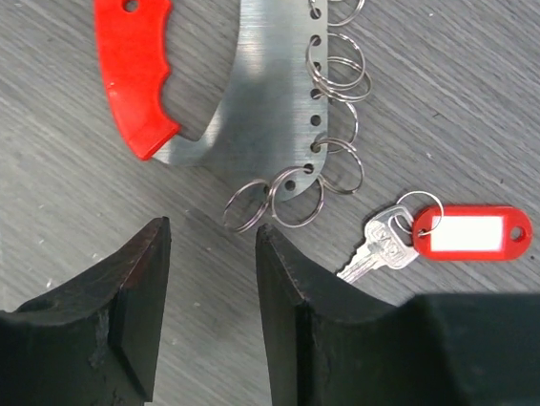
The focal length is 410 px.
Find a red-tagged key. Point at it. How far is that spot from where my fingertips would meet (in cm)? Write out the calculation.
Where the fingertips would meet: at (210, 232), depth ≈ 14.9 cm
Red-tagged key: at (484, 233), depth ≈ 16.3 cm
Ahead = object depth - fingertip depth = 16.3 - 14.9 = 1.4 cm
Right of the fingertips ≈ 10.8 cm
Down from the fingertips ≈ 0.3 cm
Straight-line distance = sqrt(ahead^2 + right^2 + down^2) = sqrt(1.4^2 + 10.8^2 + 0.3^2) = 10.9 cm
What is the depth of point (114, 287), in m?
0.087
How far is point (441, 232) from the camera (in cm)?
16.3
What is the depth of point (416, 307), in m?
0.037
